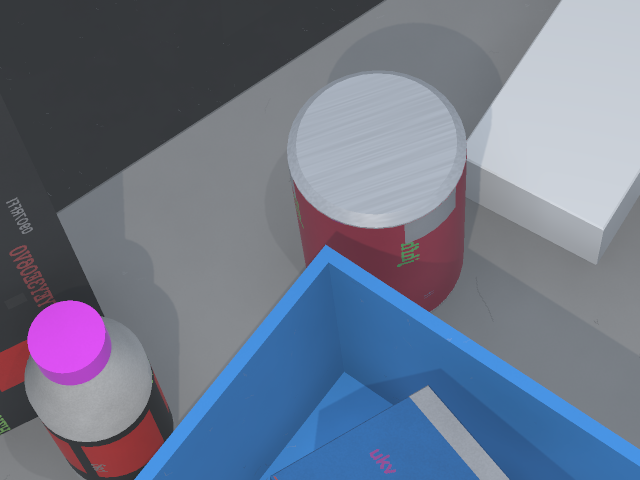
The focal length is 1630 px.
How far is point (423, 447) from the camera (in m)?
0.60
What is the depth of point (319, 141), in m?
0.67
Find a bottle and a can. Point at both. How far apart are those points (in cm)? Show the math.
Bottle: at (95, 392), depth: about 63.4 cm
Can: at (383, 181), depth: about 65.9 cm
Offset across the image: about 14.0 cm
Depth offset = 65.9 - 63.4 = 2.5 cm
Straight-line distance = sqrt(offset across the image^2 + depth offset^2) = sqrt(14.0^2 + 2.5^2) = 14.2 cm
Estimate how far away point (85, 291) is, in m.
0.67
